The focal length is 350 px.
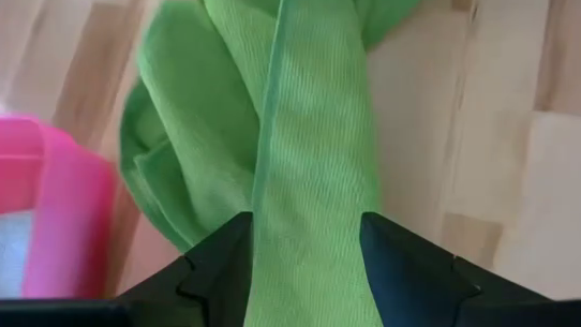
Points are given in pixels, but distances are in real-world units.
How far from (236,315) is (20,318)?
52mm

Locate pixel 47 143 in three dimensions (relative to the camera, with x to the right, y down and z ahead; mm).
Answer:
(-118, -10, 164)

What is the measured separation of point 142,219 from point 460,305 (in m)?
0.20

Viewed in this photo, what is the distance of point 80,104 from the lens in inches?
9.51

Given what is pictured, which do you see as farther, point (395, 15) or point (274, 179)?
point (395, 15)

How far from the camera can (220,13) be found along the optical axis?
0.19 m

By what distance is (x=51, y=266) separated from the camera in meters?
0.17

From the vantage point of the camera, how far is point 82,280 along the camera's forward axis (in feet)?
0.63

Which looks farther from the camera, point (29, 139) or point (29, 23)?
point (29, 23)

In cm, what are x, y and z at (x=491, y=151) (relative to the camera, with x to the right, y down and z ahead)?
(11.7, -0.7, 20.4)

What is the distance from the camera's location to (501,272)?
7.48 inches

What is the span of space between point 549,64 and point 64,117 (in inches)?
12.49

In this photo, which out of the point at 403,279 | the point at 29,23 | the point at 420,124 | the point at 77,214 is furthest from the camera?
the point at 29,23

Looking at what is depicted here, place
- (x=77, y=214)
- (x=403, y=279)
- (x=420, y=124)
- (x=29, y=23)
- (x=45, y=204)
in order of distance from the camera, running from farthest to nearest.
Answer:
(x=29, y=23) → (x=420, y=124) → (x=77, y=214) → (x=45, y=204) → (x=403, y=279)

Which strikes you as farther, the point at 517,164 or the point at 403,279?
the point at 517,164

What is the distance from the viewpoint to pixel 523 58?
0.699ft

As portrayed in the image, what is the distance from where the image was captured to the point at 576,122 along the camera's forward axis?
0.20 metres

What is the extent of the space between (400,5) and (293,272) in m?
0.18

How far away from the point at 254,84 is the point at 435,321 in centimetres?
14.5

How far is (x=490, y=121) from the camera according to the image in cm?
20.7

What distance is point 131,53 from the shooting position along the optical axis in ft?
0.81

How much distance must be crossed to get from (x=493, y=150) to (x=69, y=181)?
0.777ft

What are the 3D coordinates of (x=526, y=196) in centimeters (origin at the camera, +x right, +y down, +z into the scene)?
(13.3, 1.9, 19.7)
